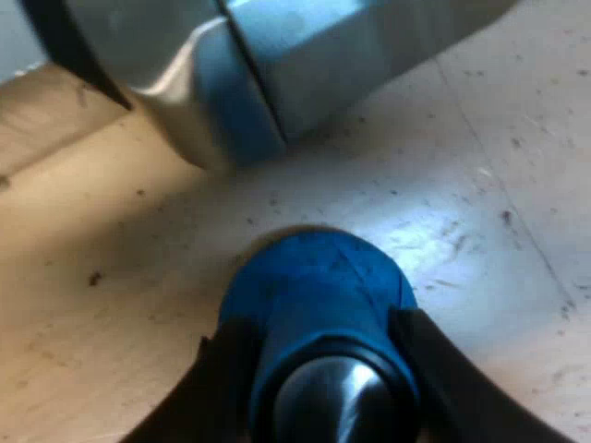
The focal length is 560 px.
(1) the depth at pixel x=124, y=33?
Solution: Close to 9 cm.
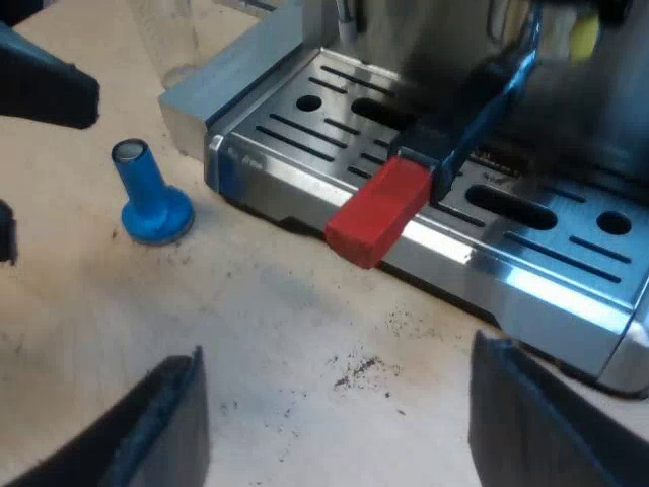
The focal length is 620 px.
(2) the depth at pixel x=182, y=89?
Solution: Close to 48 cm.
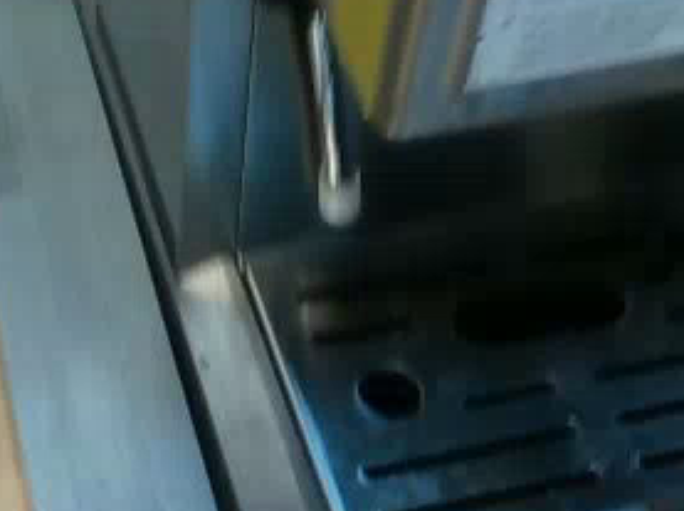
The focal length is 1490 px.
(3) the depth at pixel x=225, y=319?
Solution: Close to 46 cm.
